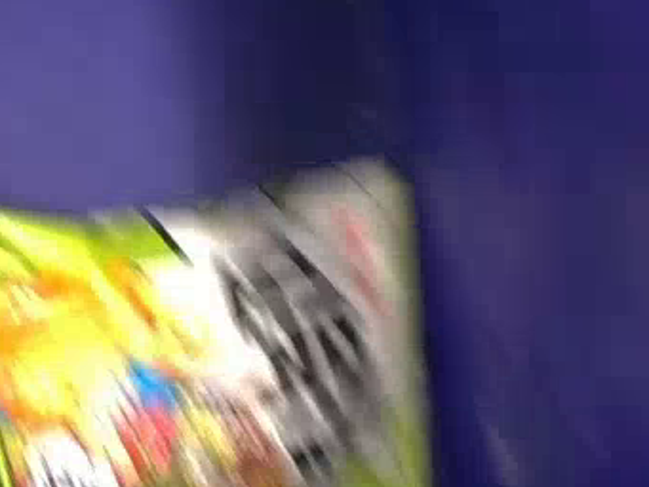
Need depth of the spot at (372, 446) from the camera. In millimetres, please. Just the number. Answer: 336
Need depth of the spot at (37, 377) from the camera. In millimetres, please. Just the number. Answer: 299
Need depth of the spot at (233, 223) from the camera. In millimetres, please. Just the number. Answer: 331
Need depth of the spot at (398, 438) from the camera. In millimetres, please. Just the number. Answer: 340
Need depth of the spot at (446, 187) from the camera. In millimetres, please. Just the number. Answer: 326
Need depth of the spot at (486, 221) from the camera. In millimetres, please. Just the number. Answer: 300
